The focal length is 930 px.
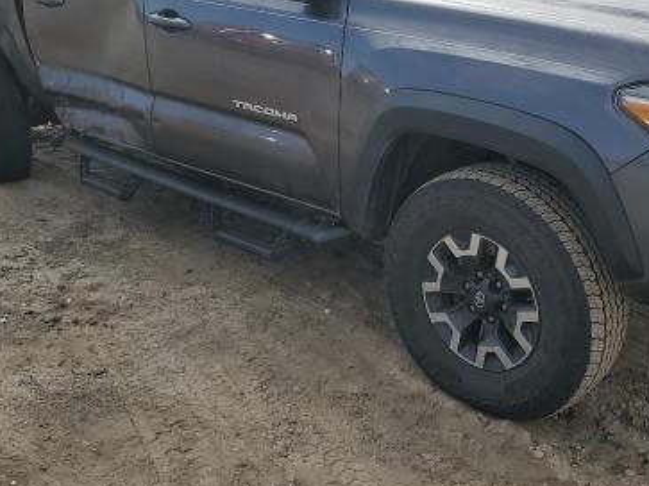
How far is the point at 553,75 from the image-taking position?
272 centimetres

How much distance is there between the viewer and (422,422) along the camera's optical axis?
10.5 ft

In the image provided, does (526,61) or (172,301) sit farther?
(172,301)

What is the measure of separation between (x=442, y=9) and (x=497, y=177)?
0.59 m

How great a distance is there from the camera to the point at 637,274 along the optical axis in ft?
8.77

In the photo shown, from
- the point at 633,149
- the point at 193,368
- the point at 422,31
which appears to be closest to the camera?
the point at 633,149

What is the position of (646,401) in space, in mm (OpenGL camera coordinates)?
(1152, -568, -3266)

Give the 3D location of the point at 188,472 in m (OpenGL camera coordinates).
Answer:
(-0.42, -0.72, -3.00)

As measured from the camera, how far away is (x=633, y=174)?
2.56 m

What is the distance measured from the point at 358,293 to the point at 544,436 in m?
1.29

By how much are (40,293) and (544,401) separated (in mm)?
2389

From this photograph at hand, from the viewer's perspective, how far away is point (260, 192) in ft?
12.9

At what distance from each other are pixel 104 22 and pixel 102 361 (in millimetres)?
1622

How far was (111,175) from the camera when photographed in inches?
206

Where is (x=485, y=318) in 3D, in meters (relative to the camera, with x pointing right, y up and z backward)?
(0.54, -0.26, -3.10)

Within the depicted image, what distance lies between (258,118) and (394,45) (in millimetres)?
775

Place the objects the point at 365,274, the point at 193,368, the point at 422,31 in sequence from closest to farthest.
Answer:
the point at 422,31 < the point at 193,368 < the point at 365,274

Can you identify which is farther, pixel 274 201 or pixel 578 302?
pixel 274 201

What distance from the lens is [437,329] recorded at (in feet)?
10.7

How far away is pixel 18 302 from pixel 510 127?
2.45m

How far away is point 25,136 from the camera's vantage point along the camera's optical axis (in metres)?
5.51

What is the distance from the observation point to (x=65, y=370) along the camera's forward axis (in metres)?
3.63

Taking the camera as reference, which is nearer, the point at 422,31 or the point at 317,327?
the point at 422,31
